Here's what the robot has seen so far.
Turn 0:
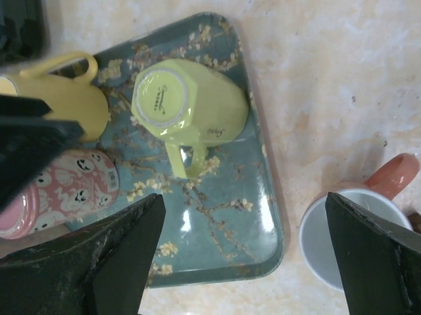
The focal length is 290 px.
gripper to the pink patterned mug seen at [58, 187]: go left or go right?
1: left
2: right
1
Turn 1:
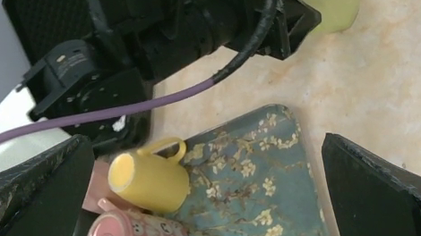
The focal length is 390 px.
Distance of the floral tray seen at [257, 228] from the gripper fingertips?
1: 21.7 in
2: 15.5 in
2
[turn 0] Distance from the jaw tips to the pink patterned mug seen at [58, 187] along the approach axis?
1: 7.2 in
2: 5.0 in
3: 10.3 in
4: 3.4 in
4
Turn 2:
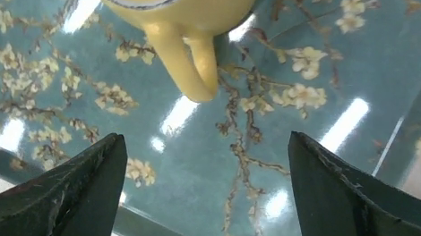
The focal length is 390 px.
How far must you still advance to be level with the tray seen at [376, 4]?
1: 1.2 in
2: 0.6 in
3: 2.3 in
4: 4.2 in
4
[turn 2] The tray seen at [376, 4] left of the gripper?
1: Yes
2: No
2
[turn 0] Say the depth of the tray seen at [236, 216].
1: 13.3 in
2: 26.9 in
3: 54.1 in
1
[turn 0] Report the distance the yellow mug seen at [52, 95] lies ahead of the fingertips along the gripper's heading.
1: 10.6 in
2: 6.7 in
2
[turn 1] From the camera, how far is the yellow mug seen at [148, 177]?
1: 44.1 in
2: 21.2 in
2
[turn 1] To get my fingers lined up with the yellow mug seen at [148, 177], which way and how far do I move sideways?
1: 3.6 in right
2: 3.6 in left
2
